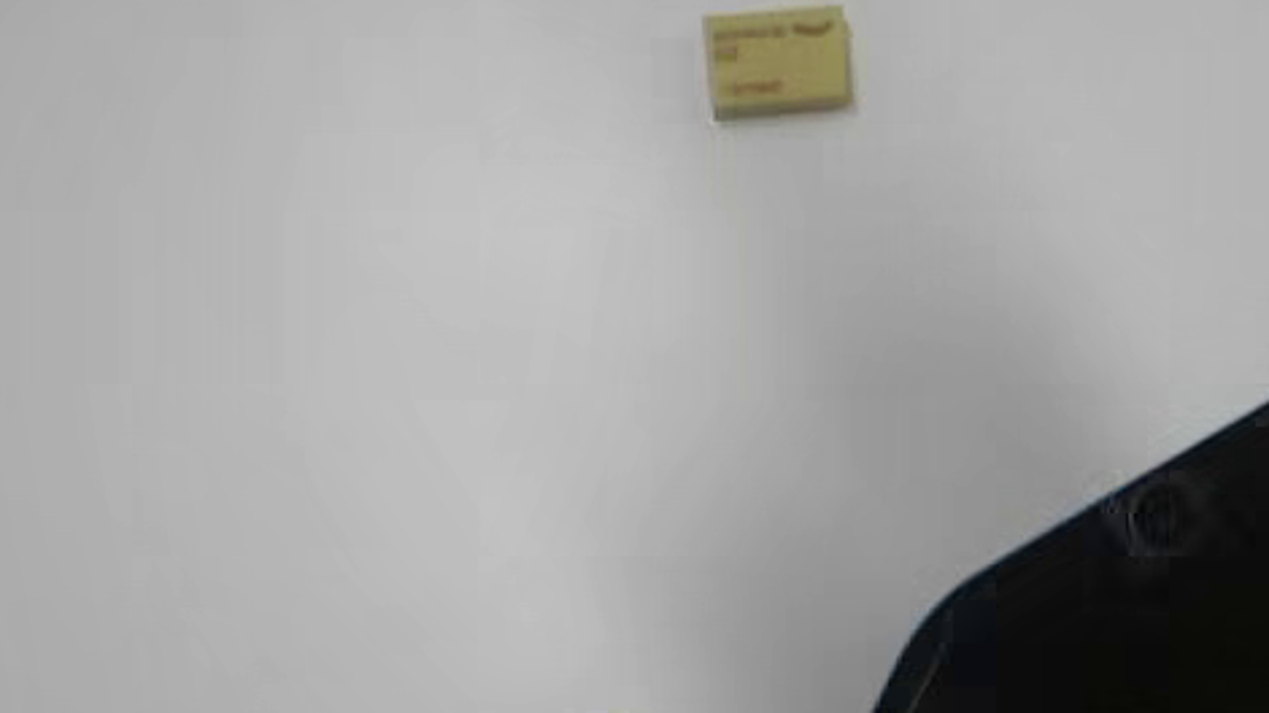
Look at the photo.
**Question:** How much is the width of the eraser at column 776, row 63? A rough figure will do. Reply in plain English.
**Answer:** Maybe 1 inch.

